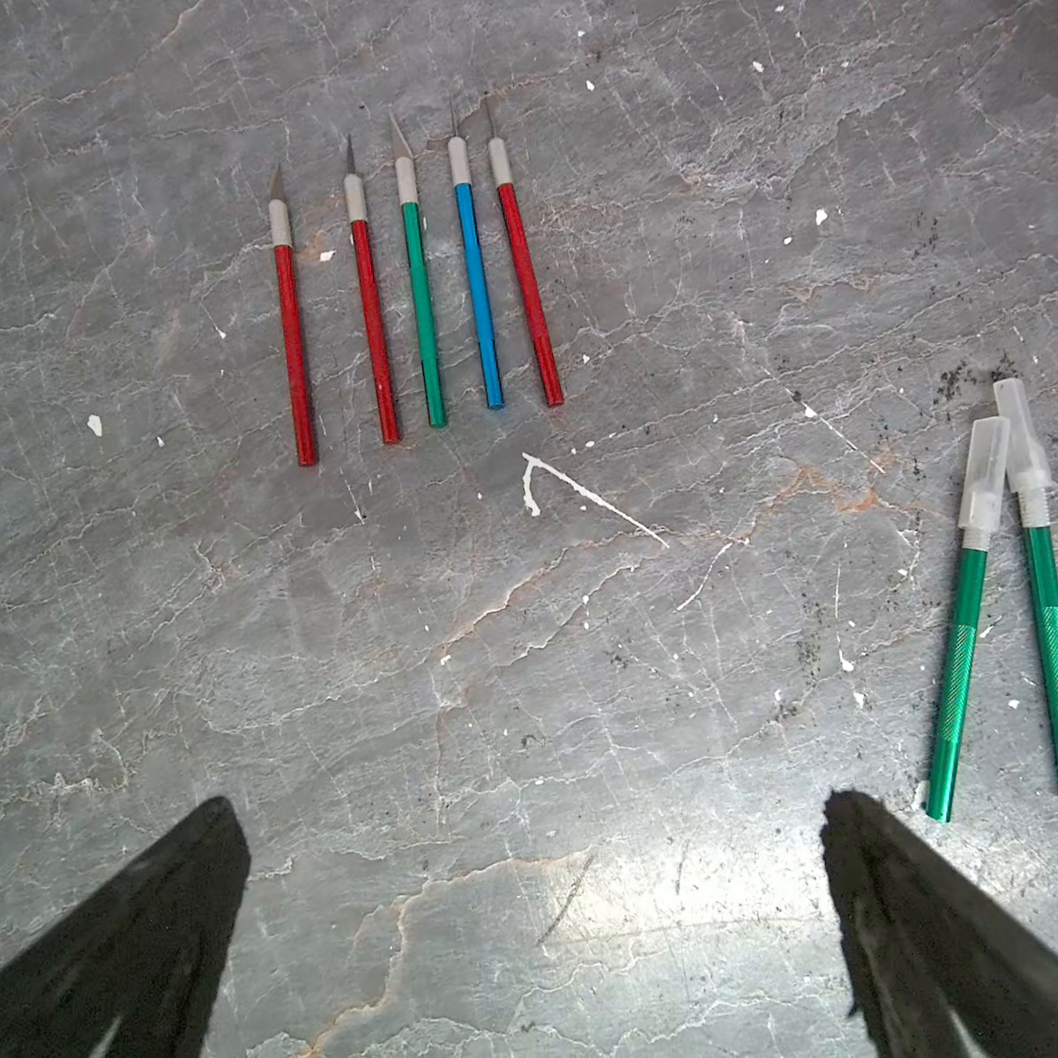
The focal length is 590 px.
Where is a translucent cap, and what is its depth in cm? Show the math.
Position in the image: (1027, 457)
Endpoints: (1008, 378), (1033, 488)
Span in the image = sqrt((1033 - 1008)^2 + (488 - 378)^2) = 113 px
True span ≈ 3.9 cm
Depth = focal length * true span / span in the image = 590 * 3.9 / 113 = 20.4 cm
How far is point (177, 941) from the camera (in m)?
0.081
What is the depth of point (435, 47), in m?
0.273
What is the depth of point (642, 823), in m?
0.231
